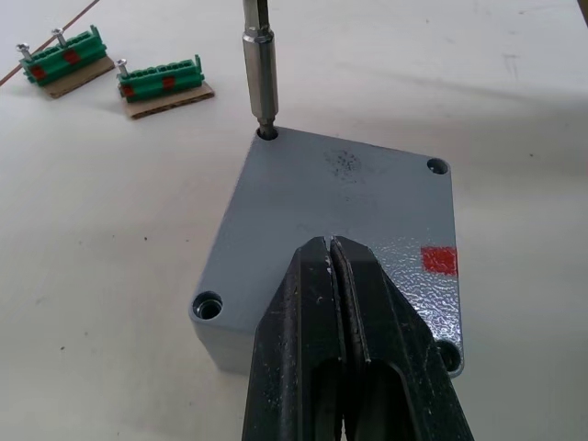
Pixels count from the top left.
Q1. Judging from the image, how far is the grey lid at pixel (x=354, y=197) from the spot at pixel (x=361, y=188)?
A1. 0.2 inches.

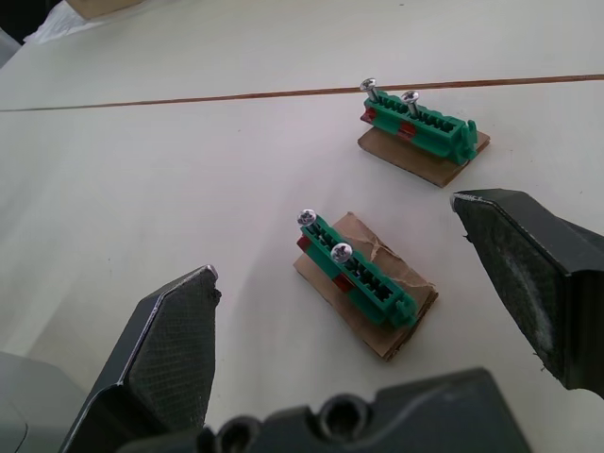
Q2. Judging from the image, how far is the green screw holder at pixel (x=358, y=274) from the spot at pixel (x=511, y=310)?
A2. 1.8 inches.

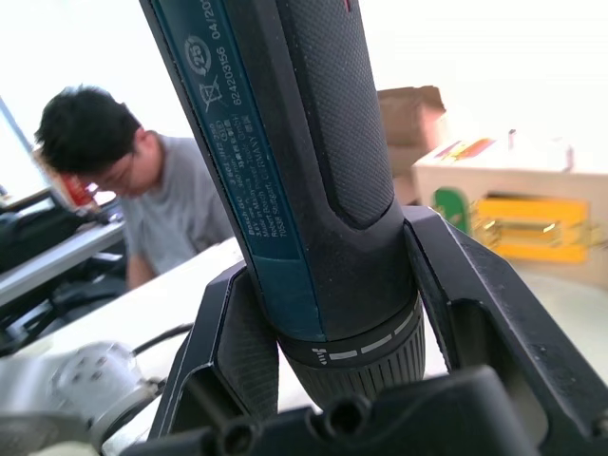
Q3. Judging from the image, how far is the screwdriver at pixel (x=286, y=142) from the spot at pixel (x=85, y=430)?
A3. 11.2 inches.

